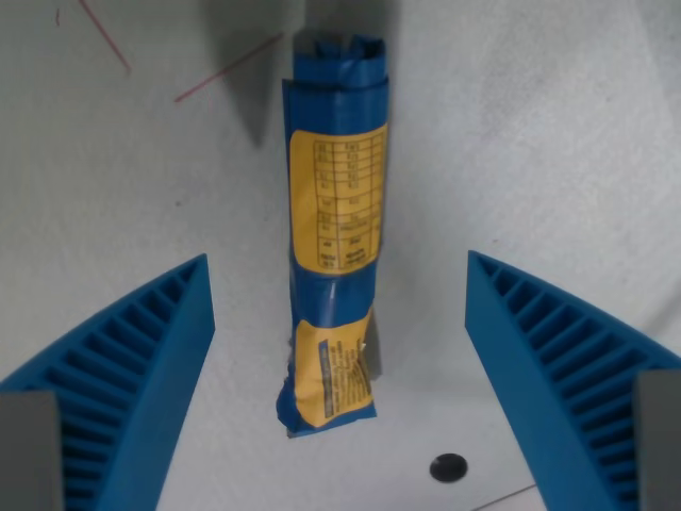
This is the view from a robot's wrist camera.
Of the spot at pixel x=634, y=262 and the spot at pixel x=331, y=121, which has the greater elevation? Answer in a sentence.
The spot at pixel x=331, y=121 is higher.
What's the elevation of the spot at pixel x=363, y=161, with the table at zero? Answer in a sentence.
It's 3.5 cm up.
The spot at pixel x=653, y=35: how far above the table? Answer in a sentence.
It's 0.0 cm up.
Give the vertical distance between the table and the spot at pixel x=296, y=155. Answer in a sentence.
It's 2.9 cm up.
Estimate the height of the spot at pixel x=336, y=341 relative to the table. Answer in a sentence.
It's 3.5 cm up.
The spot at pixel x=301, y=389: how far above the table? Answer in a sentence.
Its height is 3.0 cm.
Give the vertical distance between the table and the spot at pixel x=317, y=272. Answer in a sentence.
Its height is 3.4 cm.
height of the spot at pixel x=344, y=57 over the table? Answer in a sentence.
It's 3.3 cm up.
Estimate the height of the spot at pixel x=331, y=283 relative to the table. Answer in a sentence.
Its height is 3.5 cm.
